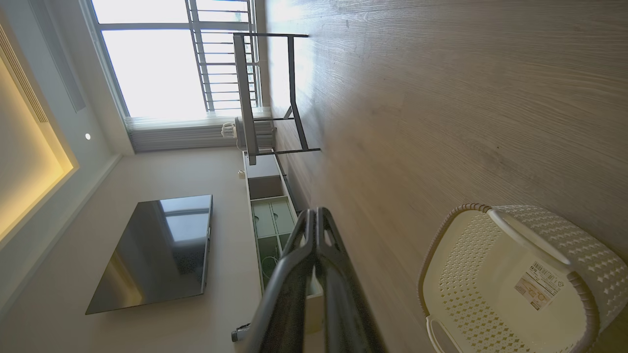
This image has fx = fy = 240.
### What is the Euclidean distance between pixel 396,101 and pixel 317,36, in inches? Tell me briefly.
roughly 33.5 inches

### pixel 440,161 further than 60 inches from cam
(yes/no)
no

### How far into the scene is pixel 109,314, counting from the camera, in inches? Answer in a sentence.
Its depth is about 57.7 inches.

